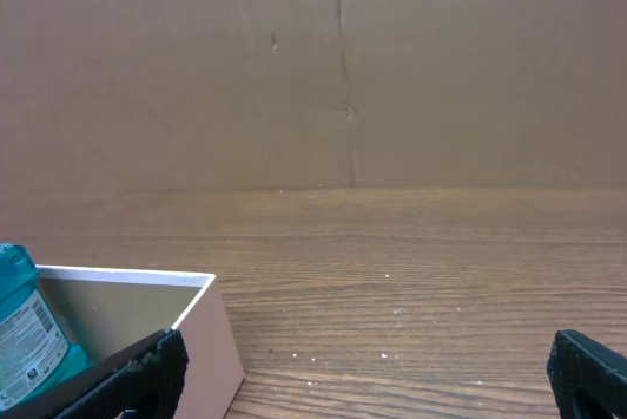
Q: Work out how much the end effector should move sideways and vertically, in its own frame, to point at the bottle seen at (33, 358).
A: Left: 22.6 cm and down: 12.9 cm
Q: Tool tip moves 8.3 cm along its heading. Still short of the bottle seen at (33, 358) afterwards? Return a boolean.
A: True
